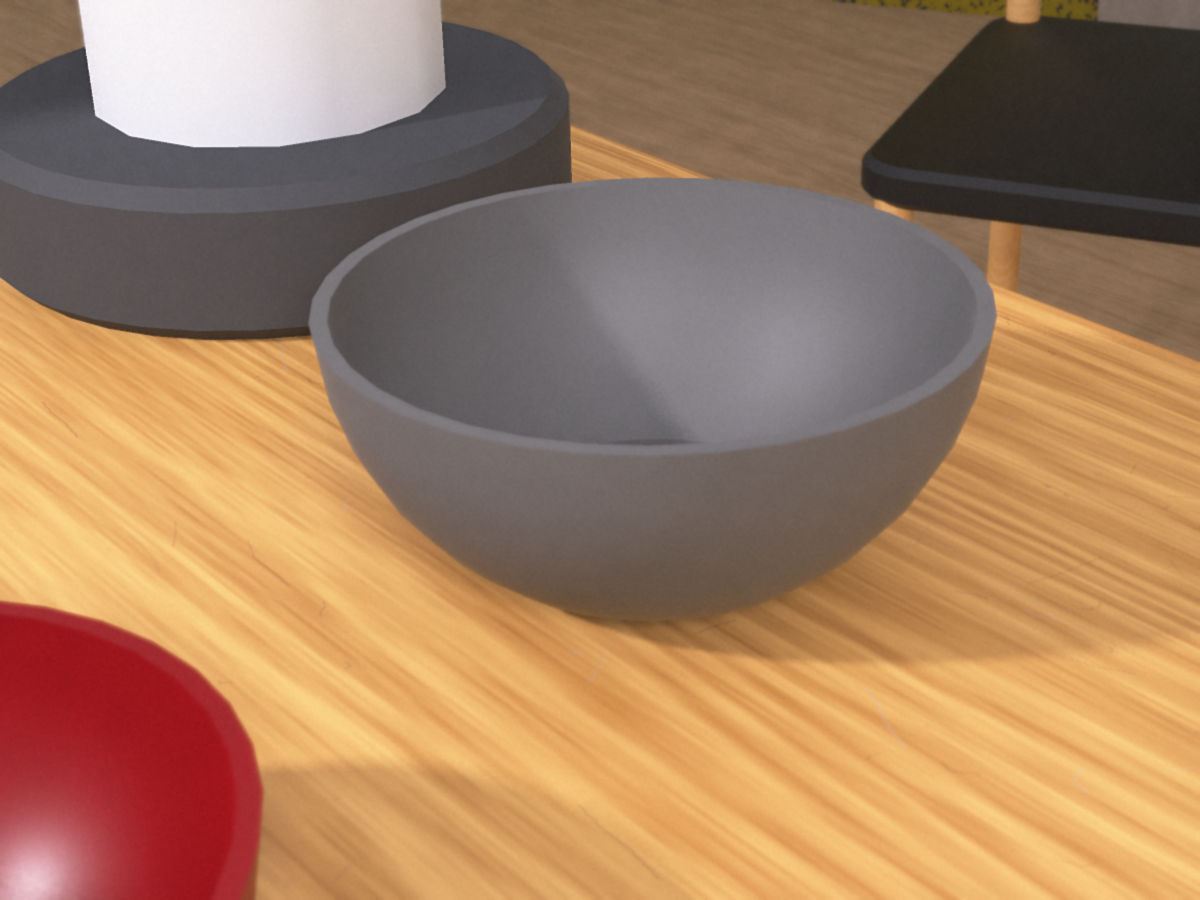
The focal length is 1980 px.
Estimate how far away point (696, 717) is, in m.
0.306
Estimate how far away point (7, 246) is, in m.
0.447
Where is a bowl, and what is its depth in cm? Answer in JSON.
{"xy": [653, 364], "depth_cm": 38.1}
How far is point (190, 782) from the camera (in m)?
0.246
